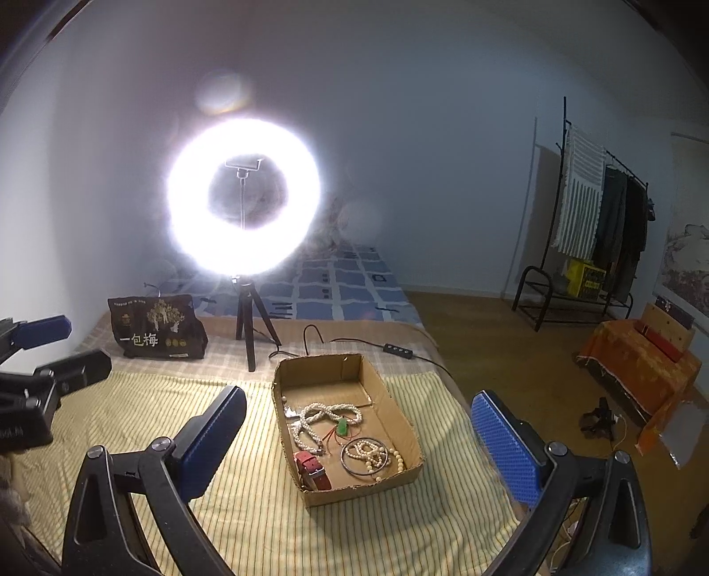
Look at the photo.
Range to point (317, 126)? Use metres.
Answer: Somewhere near 1.422m.
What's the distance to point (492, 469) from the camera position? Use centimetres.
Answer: It's roughly 35.1cm from the lens.
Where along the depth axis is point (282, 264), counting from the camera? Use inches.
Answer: Somewhere near 47.9in.
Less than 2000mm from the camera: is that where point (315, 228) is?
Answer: yes
